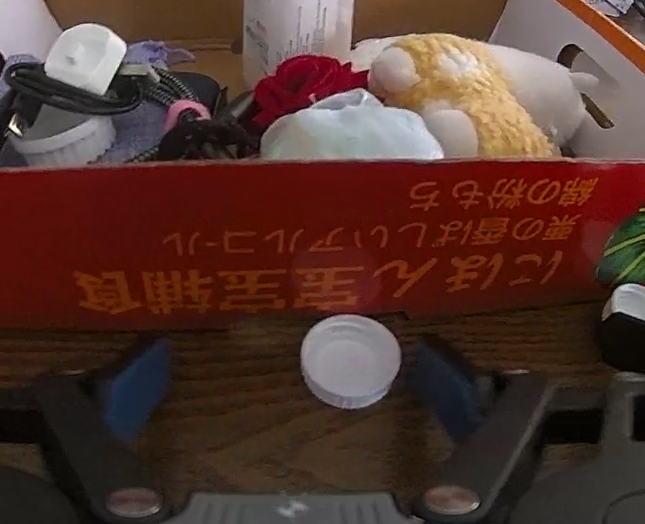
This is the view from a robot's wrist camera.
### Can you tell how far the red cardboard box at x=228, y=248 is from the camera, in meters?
0.143 meters

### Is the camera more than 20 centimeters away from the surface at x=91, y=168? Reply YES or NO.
NO

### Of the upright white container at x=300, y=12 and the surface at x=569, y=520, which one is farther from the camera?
the upright white container at x=300, y=12

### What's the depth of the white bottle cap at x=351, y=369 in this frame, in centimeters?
16.0 centimeters

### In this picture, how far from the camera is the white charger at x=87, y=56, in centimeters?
16.6 centimeters

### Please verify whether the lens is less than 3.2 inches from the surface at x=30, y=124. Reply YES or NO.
NO

